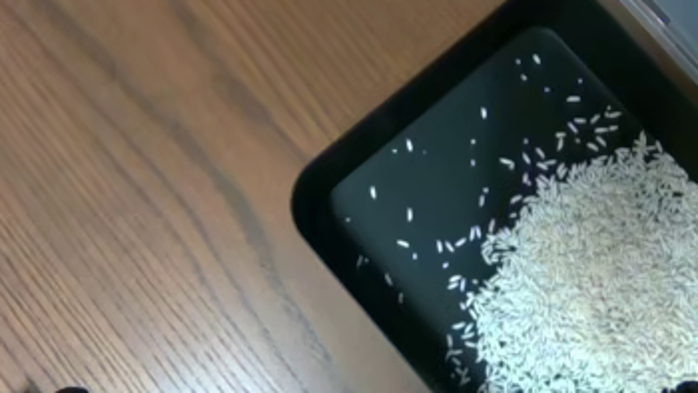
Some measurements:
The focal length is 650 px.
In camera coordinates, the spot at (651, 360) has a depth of 32.7 centimetres.
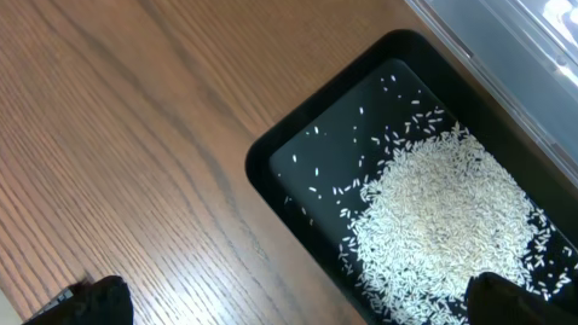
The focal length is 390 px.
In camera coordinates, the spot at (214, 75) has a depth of 36.6 centimetres.
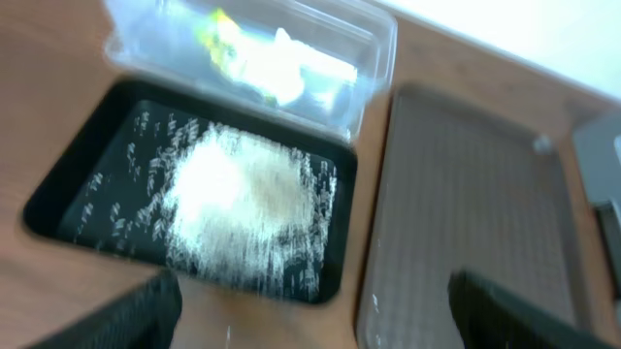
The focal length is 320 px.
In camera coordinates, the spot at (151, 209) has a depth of 30.7 centimetres.
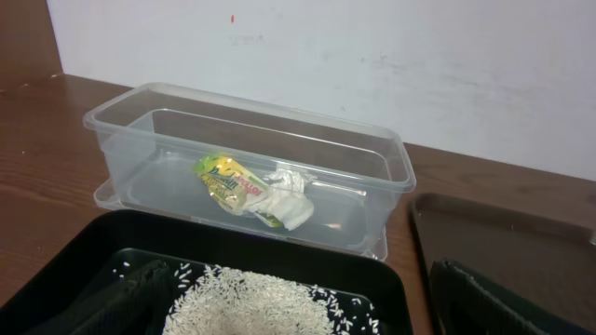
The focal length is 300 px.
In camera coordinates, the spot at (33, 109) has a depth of 48.6 centimetres.
